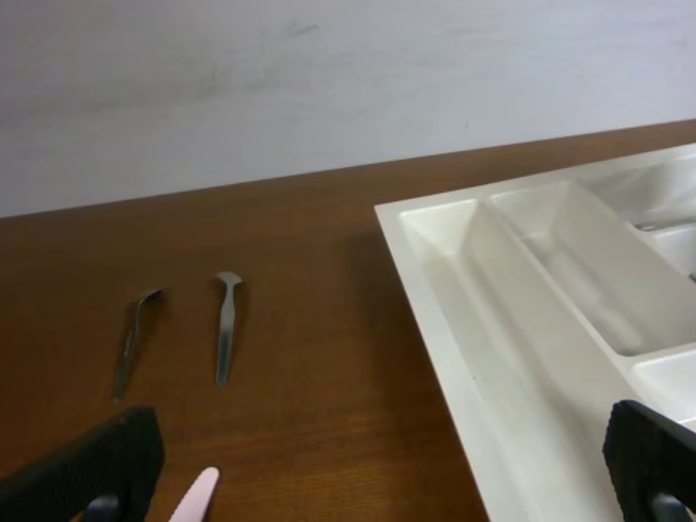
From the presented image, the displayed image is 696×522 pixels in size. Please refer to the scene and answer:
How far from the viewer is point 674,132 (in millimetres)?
548

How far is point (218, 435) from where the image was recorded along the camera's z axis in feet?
0.996

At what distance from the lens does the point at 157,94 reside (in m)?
0.566

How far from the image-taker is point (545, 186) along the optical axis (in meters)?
0.396

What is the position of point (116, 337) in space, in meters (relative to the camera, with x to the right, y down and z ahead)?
(-0.188, 0.063, 0.402)

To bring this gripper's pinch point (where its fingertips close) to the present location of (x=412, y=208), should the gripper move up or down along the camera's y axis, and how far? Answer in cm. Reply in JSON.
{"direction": "up", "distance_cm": 7.9}

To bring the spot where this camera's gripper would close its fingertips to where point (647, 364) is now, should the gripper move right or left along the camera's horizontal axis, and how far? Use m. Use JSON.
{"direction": "right", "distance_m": 0.148}

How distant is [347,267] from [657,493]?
0.358 metres

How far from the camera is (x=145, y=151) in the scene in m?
0.602

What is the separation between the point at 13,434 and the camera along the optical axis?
1.099 ft

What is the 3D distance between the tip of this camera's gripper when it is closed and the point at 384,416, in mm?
207

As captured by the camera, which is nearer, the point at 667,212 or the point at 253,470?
the point at 253,470

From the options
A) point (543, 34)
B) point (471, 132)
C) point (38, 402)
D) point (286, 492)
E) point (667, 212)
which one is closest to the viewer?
point (286, 492)

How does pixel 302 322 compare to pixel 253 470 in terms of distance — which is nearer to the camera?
pixel 253 470

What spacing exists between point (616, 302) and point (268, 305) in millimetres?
275

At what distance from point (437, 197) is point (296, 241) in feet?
0.509

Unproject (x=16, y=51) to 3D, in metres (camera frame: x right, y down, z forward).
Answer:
(-0.361, -0.229, 0.544)

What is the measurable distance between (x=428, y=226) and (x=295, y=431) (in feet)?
0.649

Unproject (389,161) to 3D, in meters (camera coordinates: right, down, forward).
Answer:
(0.055, -0.128, 0.606)

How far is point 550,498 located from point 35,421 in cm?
33.7

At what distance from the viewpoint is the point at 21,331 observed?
0.432 meters

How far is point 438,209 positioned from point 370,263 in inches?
3.18

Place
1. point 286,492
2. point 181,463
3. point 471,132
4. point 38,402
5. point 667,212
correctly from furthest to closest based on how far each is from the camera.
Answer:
point 471,132 > point 667,212 > point 38,402 > point 181,463 > point 286,492

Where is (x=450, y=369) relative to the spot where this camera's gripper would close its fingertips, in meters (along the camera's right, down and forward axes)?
(0.049, 0.025, 0.159)

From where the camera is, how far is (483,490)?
0.193 meters

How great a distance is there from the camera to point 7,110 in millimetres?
577
